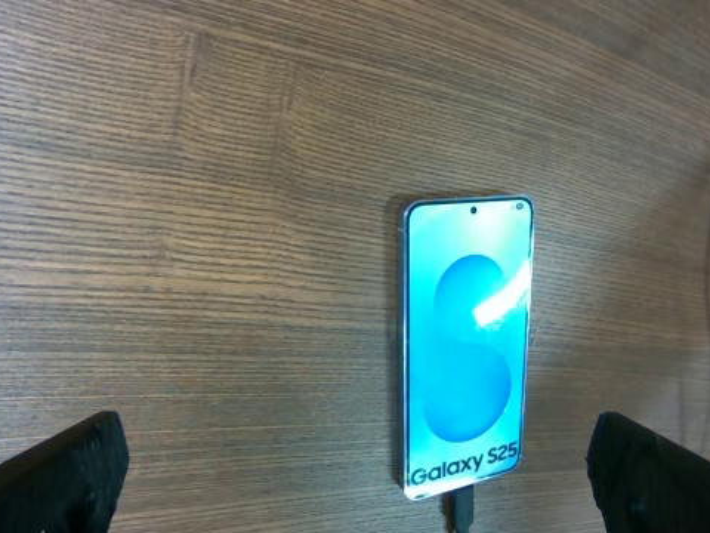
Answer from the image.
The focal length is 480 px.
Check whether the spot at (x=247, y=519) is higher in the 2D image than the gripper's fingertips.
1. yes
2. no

2

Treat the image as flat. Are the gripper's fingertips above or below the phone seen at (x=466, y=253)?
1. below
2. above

1

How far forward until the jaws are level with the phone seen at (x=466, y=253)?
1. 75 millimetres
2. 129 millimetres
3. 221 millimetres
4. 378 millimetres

2

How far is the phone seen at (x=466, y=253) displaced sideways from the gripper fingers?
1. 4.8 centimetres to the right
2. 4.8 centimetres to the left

1

